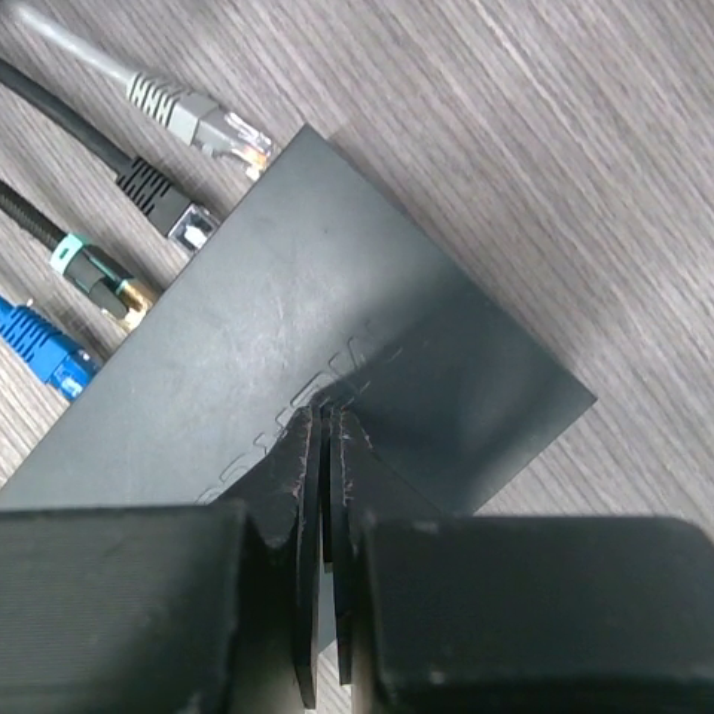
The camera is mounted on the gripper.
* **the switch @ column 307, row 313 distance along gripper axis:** 2 cm
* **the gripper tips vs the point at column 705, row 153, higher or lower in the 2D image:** lower
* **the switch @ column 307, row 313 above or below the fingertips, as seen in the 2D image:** above
